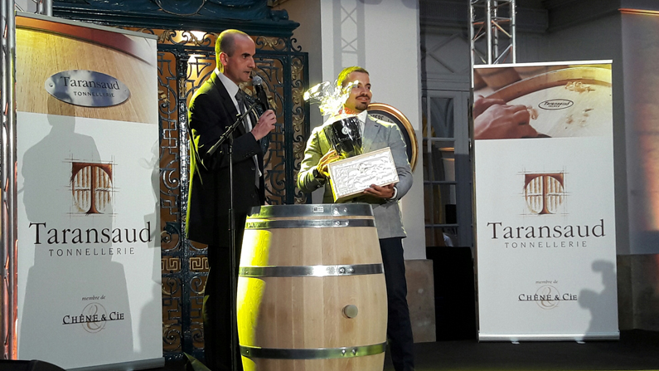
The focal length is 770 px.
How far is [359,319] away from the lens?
2.65 metres

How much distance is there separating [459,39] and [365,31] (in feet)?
10.4

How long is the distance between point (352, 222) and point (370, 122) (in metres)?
0.99

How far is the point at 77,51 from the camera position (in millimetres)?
4103

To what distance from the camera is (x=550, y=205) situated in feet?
17.0

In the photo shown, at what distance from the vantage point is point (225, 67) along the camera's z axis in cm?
325

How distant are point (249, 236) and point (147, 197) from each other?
173 cm

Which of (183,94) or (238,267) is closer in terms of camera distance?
(238,267)

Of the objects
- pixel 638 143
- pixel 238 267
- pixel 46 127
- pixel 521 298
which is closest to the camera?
pixel 238 267

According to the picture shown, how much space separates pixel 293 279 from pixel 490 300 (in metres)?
2.88

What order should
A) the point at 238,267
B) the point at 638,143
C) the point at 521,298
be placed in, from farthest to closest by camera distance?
the point at 638,143 → the point at 521,298 → the point at 238,267

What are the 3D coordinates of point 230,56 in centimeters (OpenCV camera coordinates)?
(-41, -54, 322)

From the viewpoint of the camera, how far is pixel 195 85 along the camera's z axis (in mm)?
5610

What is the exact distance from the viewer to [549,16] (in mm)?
8322

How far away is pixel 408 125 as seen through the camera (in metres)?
5.48

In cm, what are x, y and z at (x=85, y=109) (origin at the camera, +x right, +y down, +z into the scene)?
(-131, -41, 414)

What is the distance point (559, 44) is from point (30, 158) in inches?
234

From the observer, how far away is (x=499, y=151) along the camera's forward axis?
17.3ft

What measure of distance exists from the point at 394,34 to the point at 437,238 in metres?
3.21

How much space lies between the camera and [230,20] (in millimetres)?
5298

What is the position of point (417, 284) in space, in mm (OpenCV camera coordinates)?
(628, 705, 5494)

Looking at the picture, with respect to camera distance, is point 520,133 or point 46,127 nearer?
point 46,127
